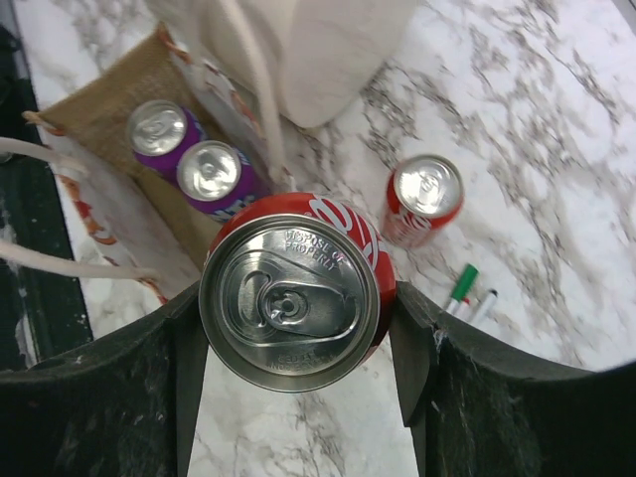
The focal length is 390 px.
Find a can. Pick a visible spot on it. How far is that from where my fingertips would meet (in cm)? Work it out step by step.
Where the fingertips would meet: pixel (301, 288), depth ≈ 14.9 cm
Can: pixel (296, 288), depth ≈ 11.6 cm
Ahead = object depth - fingertip depth = 11.6 - 14.9 = -3.3 cm
Right of the fingertips ≈ 0.0 cm
Down from the fingertips ≈ -0.4 cm
Total distance = sqrt(ahead^2 + right^2 + down^2) = sqrt((-3.3)^2 + 0.0^2 + (-0.4)^2) = 3.3 cm
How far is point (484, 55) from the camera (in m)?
0.460
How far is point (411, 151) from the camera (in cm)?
44.2
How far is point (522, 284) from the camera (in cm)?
40.3
